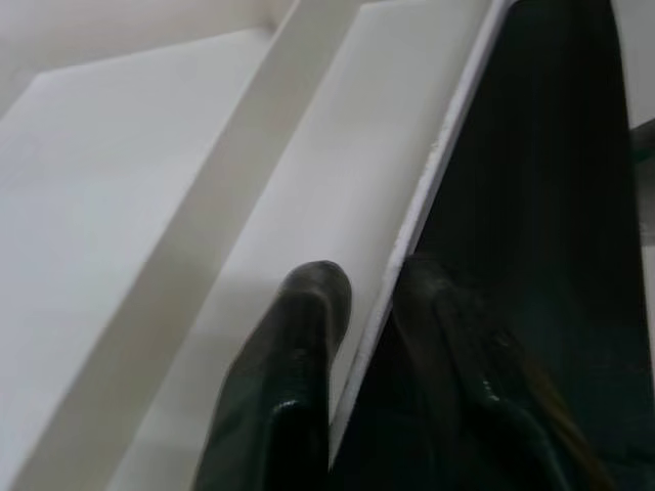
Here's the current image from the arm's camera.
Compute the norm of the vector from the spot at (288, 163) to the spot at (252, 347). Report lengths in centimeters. 11.3
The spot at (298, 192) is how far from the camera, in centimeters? 15.9
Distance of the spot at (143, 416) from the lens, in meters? 0.126
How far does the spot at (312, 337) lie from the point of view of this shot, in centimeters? 6.7
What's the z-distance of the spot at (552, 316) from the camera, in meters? 0.115
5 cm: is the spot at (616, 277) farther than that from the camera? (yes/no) Yes.
